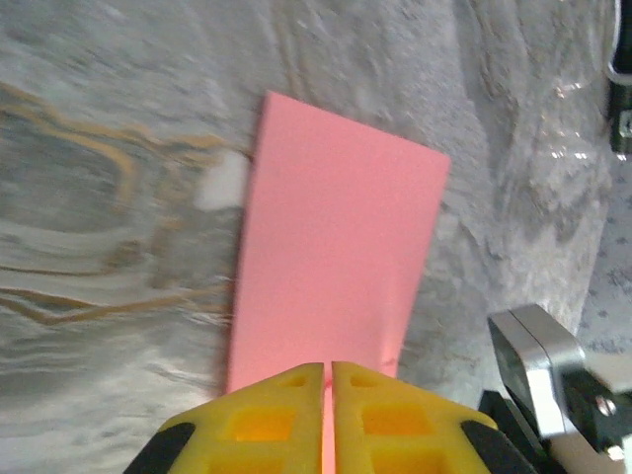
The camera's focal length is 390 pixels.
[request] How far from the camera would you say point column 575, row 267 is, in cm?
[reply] Roughly 44.6cm.
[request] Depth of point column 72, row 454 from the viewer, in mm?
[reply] Roughly 94mm.
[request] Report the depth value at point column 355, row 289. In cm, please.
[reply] Roughly 16.1cm.
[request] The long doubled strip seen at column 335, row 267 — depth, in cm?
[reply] Roughly 14.9cm.
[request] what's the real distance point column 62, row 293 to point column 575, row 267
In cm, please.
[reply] Roughly 50.5cm.
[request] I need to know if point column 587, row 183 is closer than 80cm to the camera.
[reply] Yep.
